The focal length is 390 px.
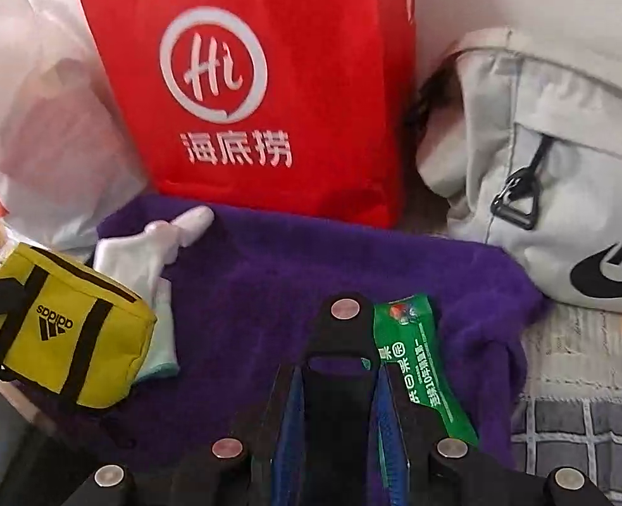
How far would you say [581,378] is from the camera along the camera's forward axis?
201 mm

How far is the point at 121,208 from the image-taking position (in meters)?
0.34

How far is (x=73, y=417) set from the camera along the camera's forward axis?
0.645 feet

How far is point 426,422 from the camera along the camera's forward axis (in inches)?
3.32

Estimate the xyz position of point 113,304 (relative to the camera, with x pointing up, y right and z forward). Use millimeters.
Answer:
(-27, -110, 196)

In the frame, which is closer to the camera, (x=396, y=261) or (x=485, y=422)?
(x=485, y=422)

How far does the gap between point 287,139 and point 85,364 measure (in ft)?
0.62

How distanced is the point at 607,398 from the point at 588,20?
0.29 meters

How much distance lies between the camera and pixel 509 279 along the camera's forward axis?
0.22m

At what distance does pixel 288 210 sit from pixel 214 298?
0.09 meters

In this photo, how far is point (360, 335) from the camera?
0.12m

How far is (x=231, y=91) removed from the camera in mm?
243

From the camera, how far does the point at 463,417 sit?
7.25 inches

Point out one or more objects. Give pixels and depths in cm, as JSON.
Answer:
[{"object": "purple towel", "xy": [269, 287], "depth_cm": 29.1}, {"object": "green snack packet", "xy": [414, 363], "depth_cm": 22.1}, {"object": "white glove", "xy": [149, 249], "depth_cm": 27.0}, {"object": "pouch", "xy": [79, 344], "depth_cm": 18.2}, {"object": "grey Nike bag", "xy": [617, 199], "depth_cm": 17.9}]

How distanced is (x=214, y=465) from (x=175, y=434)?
0.17 metres

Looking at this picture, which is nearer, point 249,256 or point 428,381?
point 428,381

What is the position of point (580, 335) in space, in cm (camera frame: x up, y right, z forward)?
(-5.7, 19.1, 22.5)

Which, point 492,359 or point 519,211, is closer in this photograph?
point 492,359
